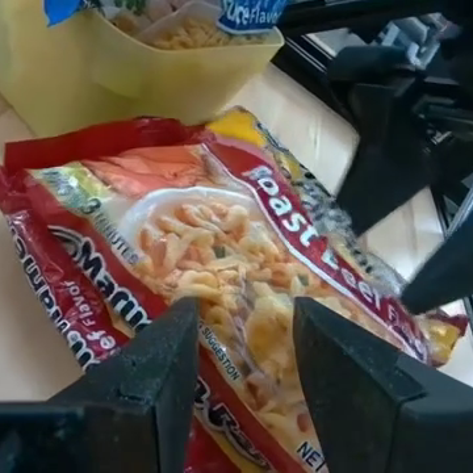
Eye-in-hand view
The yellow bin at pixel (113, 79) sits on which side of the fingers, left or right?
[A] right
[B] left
[B] left
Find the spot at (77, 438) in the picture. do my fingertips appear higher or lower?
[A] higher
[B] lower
[A] higher
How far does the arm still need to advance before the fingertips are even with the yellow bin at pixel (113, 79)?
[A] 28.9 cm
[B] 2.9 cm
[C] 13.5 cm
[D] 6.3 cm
[D] 6.3 cm
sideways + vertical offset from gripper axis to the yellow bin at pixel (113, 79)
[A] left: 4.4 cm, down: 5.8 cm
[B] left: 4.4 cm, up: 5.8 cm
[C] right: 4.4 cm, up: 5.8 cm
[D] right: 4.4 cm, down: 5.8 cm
[B] left: 4.4 cm, up: 5.8 cm
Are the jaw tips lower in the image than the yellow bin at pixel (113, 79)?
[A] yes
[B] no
[A] yes
